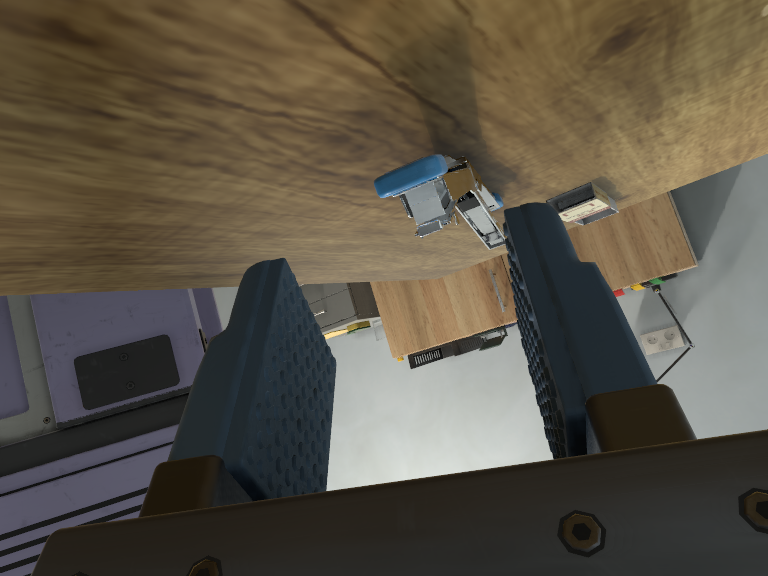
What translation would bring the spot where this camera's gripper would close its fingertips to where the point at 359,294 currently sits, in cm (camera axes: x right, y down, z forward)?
(-11.4, 2.7, 227.8)

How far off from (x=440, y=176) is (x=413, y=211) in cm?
1.3

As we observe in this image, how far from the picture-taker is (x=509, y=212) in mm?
113

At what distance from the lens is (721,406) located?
2.141 m

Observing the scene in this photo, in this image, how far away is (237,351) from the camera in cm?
10.2

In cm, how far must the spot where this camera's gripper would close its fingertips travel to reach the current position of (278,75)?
6.4

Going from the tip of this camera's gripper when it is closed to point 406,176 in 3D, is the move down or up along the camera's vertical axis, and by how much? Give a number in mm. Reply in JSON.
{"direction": "up", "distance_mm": 32}

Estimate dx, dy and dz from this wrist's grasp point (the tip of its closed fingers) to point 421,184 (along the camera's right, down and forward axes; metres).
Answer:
(0.005, -0.031, 0.025)

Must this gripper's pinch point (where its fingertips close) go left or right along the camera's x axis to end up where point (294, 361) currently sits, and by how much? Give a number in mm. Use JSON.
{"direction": "left", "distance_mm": 25}

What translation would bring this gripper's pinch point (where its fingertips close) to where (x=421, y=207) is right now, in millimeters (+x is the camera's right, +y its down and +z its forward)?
(5, -26, 32)

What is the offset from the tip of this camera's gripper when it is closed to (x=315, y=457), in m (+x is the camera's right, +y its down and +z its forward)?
(-0.021, 0.034, -0.014)

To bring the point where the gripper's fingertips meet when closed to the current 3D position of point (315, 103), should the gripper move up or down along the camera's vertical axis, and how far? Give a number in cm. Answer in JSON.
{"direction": "up", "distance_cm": 5.4}

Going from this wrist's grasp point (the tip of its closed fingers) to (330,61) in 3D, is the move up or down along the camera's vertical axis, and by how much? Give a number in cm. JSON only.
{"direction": "up", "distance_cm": 5.8}

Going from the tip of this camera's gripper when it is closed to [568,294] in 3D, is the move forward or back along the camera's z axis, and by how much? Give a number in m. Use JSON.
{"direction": "back", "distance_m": 0.040}

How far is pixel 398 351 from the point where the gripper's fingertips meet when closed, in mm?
2235

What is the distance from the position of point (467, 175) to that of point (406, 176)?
8.1 centimetres

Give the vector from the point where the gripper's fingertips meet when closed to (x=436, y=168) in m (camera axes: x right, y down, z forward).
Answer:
(0.008, -0.034, 0.016)

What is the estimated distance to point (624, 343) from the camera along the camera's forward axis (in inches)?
3.19

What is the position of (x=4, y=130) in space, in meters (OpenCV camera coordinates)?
(-0.087, -0.036, 0.126)

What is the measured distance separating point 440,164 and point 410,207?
0.019m
